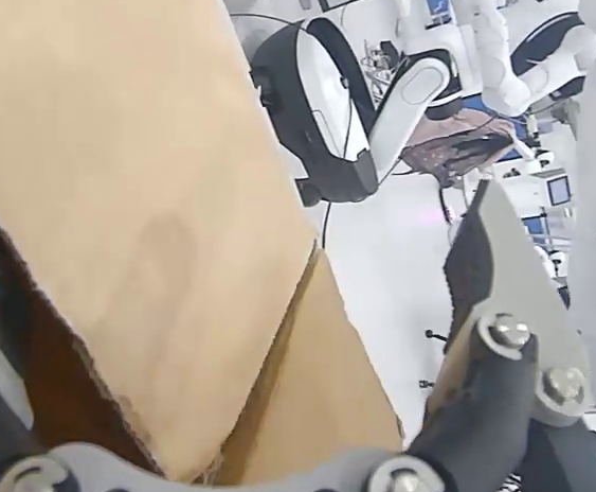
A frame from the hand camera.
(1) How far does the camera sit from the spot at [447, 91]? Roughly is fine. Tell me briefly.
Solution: I'd estimate 183 cm.
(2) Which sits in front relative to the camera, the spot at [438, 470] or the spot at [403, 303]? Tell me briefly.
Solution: The spot at [438, 470] is nearer the lens.
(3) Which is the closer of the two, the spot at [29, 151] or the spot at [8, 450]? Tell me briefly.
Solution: That would be the spot at [8, 450].
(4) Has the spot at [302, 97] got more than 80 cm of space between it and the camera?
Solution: Yes.
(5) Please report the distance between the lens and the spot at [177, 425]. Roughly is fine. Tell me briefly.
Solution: Depth: 14 cm.
